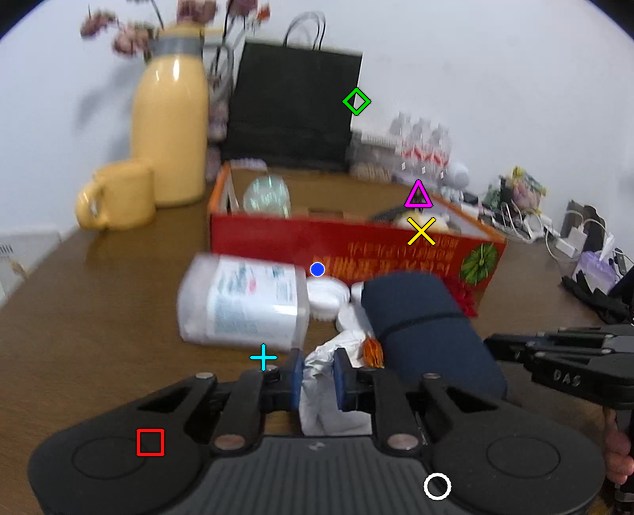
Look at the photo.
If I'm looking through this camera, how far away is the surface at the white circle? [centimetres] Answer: 4
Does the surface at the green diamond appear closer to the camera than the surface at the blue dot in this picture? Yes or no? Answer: no
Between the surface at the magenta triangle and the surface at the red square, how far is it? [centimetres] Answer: 38
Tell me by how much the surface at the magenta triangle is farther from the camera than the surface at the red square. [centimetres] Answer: 30
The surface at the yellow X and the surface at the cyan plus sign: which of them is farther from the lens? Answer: surface at the yellow X
